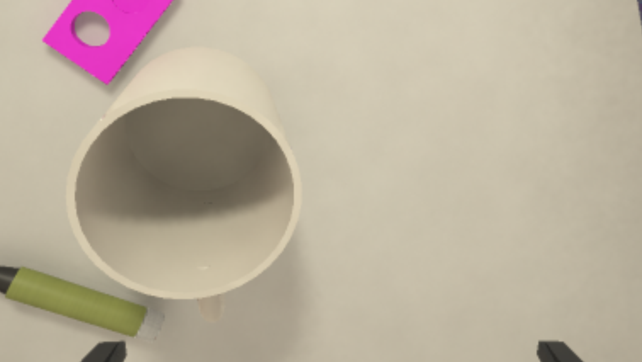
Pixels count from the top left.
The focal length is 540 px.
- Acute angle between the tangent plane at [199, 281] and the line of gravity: 0°
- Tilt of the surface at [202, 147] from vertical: 90°
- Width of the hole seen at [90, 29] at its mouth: 1.9 cm
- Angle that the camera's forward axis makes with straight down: 24°
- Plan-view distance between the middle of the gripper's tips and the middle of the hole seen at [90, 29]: 10.8 cm
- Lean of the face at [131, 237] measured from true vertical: 0°
